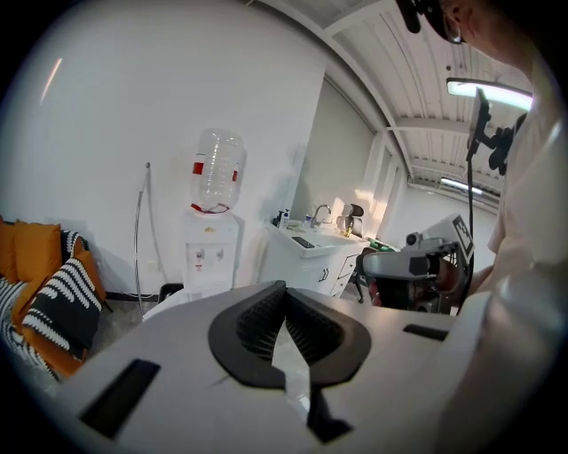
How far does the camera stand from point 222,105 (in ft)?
2.128

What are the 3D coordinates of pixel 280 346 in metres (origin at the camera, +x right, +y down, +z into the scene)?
(-0.032, 0.935, 0.810)

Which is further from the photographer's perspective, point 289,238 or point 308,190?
point 308,190

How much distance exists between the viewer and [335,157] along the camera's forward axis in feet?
5.062

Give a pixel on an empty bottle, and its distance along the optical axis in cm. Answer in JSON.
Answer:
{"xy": [217, 169], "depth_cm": 61.5}

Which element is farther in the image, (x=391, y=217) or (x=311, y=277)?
(x=391, y=217)

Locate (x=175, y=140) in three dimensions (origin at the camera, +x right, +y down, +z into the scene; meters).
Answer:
(-0.656, -0.502, 0.587)

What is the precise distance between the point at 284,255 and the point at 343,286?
37.56 inches

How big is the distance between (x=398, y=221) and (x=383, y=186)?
194.0 centimetres

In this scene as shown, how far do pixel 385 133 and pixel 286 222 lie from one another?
2571 millimetres

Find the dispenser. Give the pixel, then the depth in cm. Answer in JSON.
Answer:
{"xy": [212, 258], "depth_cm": 69.6}

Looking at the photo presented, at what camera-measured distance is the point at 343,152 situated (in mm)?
1592

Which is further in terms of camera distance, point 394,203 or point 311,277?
point 394,203

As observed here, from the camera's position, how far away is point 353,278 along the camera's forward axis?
173.0cm

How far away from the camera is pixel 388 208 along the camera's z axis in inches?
123.66

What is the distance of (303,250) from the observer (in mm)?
751

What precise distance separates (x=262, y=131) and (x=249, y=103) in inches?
8.87

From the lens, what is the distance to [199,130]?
0.642 m

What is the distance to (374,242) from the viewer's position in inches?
75.21
